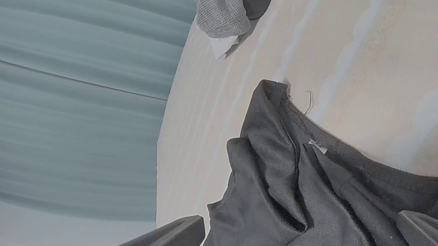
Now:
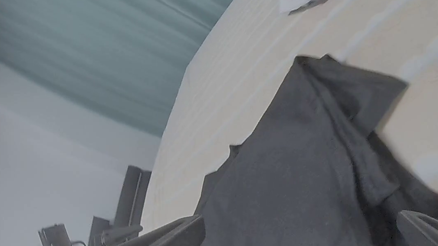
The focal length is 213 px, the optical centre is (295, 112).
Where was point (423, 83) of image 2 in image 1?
[363, 68]
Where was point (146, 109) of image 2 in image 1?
[133, 197]
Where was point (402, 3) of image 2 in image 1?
[318, 1]
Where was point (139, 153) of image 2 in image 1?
hidden
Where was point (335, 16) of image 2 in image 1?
[264, 41]
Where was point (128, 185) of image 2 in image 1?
out of view
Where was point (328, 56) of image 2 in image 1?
[268, 81]
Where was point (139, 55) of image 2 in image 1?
[107, 146]
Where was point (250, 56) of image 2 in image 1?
[205, 110]
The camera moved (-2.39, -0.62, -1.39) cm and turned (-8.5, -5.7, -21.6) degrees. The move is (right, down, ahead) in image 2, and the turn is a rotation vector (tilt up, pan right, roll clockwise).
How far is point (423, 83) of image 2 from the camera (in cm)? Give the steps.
Same point in image 1: (363, 68)
Lens distortion: too large to triangulate
Depth ≈ 14.5 cm
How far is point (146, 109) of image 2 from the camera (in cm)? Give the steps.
Same point in image 1: (133, 197)
Lens distortion: too large to triangulate
Depth ≈ 195.2 cm
